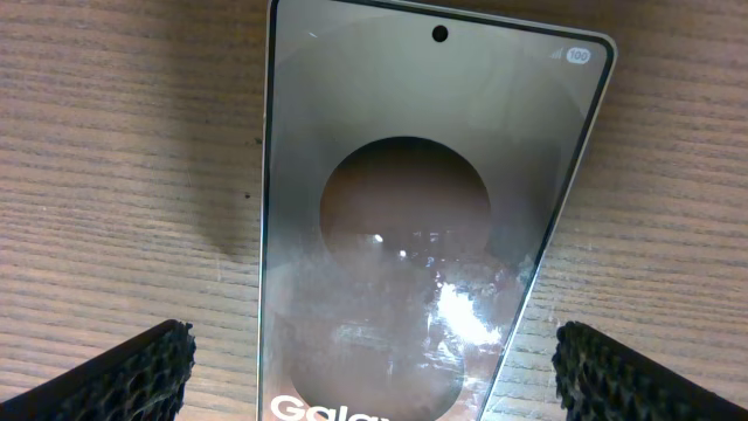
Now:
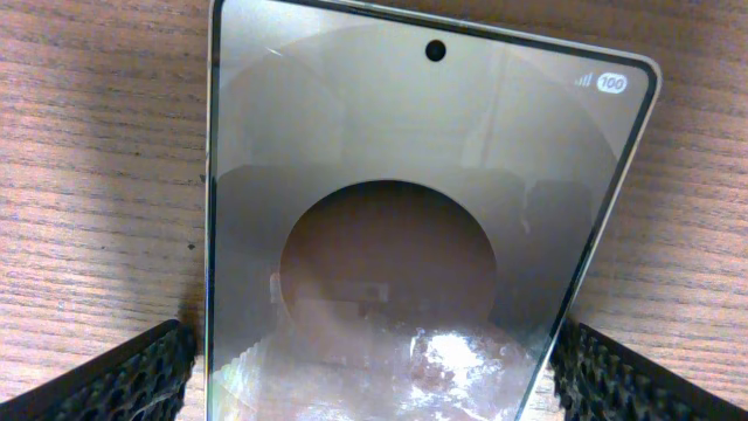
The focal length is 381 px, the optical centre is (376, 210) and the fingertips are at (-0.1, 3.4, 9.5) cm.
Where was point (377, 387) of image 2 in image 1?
[396, 308]
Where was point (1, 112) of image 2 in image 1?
[105, 91]
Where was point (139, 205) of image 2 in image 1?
[208, 163]
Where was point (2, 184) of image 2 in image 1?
[103, 147]
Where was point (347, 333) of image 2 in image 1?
[372, 263]
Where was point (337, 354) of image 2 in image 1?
[364, 281]
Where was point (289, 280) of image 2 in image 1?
[326, 222]
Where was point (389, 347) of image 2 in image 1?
[406, 274]
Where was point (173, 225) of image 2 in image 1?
[235, 179]
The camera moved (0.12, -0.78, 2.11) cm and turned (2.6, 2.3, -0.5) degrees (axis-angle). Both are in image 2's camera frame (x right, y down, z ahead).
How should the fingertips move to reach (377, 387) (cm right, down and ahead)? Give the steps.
Match in image 1: (396, 308)
Lens distortion: small
Without the rotation = (396, 308) rotated by (-2.6, -2.3, 0.5) degrees = (380, 327)
Disparity in y = 327 − 387 = -60 px
Pixels from centre = 327 − 210 = 117 px
Depth = (focal length × move down − pixels from centre × move ahead) / disparity = (381 × (-0.78) − 117 × 2.11) / (-60) = (-297.18 − 246.87) / (-60) = -544.05 / (-60) = 9.1 cm
Right of the camera = (x − centre x) × depth / focal length = (377 − 376) × 9.1 / 381 = 0.0 cm
Down from the camera = (y − centre y) × depth / focal length = (387 − 210) × 9.1 / 381 = 4.2 cm
From the fingertips = (right, down, depth) − fingertips = (0.0, 4.2, 9.1) − (-0.1, 3.4, 9.5) = (0.1, 0.8, -0.4) cm
Between the fingers? yes
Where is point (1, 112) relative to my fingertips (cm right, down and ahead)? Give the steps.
Match in image 1: (105, 91)
Lens distortion: small
Without the rotation = (105, 91) rotated by (-2.6, -2.3, 0.5) degrees = (86, 104)
Disparity in x = 86 − 1 = 85 px
Pixels from centre = 86 − 376 = -290 px
Depth = (focal length × move right − pixels from centre × move ahead) / disparity = (381 × 0.12 − (-290) × 2.11) / 85 = (45.72 − (-611.9)) / 85 = 657.62 / 85 = 7.7 cm
Right of the camera = (x − centre x) × depth / focal length = (1 − 376) × 7.7 / 381 = -7.6 cm
Down from the camera = (y − centre y) × depth / focal length = (112 − 210) × 7.7 / 381 = -2.0 cm
From the fingertips = (right, down, depth) − fingertips = (-7.6, -2.0, 7.7) − (-0.1, 3.4, 9.5) = (-7.5, -5.4, -1.8) cm
Between the fingers? no
